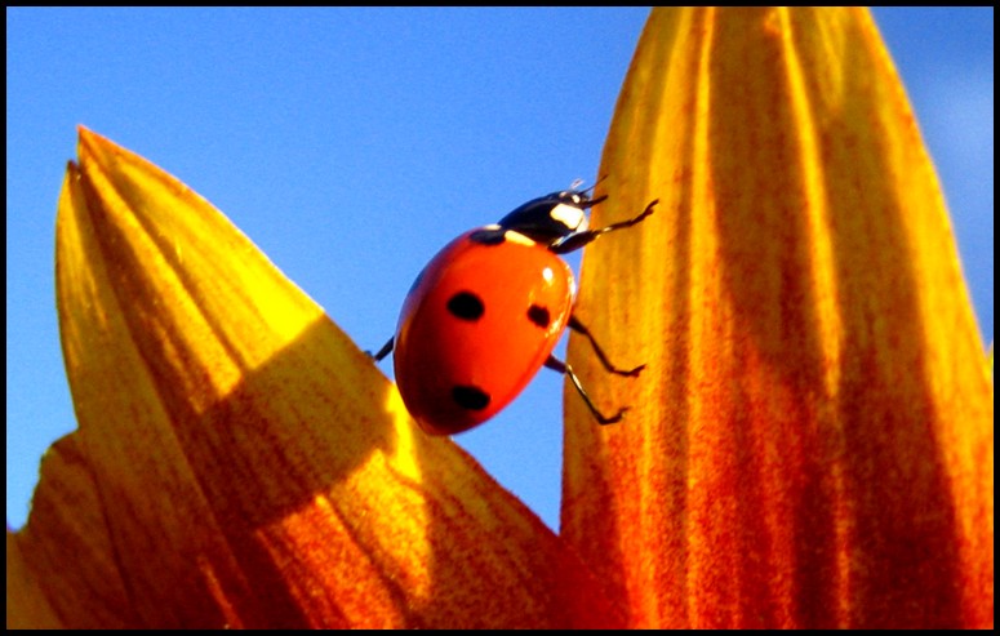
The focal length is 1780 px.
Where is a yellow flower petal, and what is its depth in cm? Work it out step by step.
Pixel: (780, 345)
Endpoints: (749, 14), (810, 623)
Size in the image = √((810 − 749)² + (623 − 14)²) = 612 px
Real size ≈ 1.5 cm
Distance = focal length × real size / size in the image = 1780 × 1.5 / 612 = 4.4 cm
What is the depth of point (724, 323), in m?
0.044
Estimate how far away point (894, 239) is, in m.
0.042
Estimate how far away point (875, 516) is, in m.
0.043
